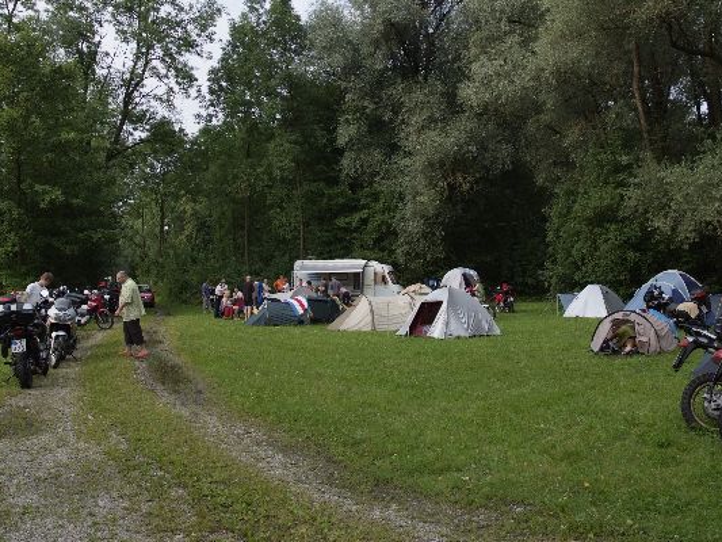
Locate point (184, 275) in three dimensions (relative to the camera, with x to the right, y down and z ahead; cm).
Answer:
(-893, 24, 3598)

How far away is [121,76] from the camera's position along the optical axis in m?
32.6

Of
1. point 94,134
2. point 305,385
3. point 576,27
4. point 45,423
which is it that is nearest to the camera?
point 45,423

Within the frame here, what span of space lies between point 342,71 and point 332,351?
837 inches

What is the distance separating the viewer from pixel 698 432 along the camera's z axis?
6.84 metres

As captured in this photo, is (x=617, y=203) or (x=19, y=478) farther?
(x=617, y=203)

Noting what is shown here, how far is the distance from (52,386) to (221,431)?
4156 millimetres

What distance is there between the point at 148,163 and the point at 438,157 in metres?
14.9

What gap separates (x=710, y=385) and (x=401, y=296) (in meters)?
13.3

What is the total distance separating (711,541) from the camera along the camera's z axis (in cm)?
452

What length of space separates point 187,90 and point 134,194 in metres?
6.07

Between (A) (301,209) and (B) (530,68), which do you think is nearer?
(B) (530,68)

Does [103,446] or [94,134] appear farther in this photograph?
[94,134]

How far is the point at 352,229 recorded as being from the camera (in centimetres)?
3420

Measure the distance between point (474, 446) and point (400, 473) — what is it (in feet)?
3.30

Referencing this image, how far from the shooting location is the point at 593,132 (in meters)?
24.7

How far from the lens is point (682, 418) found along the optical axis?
7416mm

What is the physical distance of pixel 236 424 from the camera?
8.07 metres

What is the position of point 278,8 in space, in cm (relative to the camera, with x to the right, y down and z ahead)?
(-404, -1284, 3464)

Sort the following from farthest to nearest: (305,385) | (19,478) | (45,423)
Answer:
1. (305,385)
2. (45,423)
3. (19,478)

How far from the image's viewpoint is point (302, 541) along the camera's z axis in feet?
15.0

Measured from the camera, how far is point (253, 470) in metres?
6.18

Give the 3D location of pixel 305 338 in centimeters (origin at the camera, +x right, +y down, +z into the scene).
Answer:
(-132, 160, 1682)
